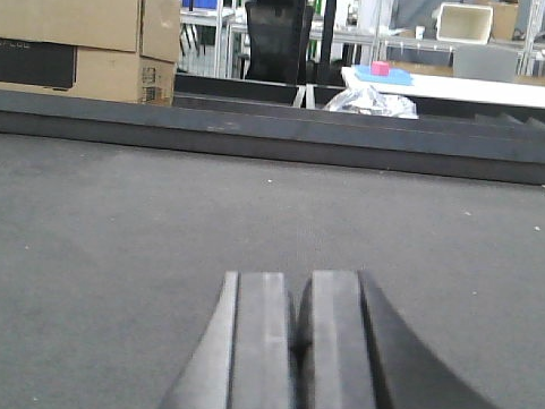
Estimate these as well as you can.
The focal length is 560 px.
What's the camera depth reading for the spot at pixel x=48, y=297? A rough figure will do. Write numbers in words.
Fifty-five centimetres

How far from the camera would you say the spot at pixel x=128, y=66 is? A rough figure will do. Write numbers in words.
One hundred one centimetres

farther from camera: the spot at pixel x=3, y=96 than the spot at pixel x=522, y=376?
Yes

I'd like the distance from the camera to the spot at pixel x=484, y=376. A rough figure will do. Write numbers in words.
Forty-nine centimetres

